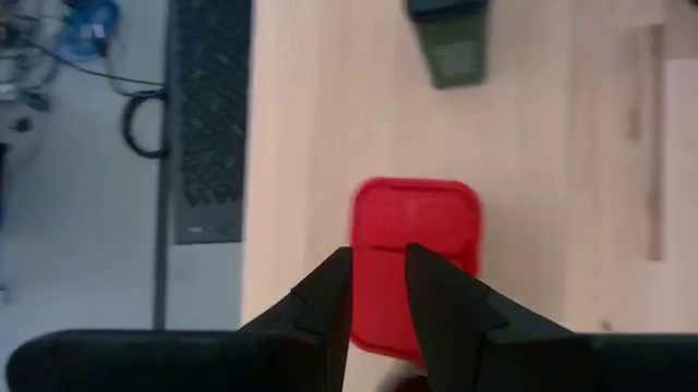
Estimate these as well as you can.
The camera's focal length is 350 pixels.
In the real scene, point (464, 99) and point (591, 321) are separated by 23.6 centimetres, point to point.
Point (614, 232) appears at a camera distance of 29.5 centimetres.
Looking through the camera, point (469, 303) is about 6.8 centimetres away.
